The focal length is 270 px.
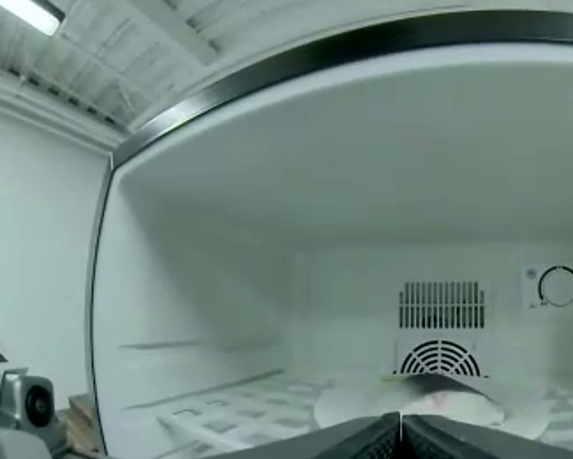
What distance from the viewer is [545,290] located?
17.9 centimetres

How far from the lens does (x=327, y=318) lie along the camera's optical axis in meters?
0.318

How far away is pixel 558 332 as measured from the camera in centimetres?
15.9

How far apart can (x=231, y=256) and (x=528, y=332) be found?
331 mm

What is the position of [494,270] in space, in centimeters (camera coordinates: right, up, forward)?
(21.2, -3.6, 21.8)

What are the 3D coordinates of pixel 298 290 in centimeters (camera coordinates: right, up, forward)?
(1.4, -7.8, 35.0)

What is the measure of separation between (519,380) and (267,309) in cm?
30.2

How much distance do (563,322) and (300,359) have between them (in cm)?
32.0

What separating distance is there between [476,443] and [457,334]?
0.215 m

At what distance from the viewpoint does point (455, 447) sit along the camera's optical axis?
0.052 metres

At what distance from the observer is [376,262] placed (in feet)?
0.976

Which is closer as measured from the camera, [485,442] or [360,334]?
[485,442]

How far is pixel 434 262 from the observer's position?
0.849ft

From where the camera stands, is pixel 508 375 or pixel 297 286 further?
pixel 297 286

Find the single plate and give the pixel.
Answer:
[439,403]

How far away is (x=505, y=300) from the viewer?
203 mm

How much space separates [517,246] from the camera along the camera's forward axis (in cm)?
20.8
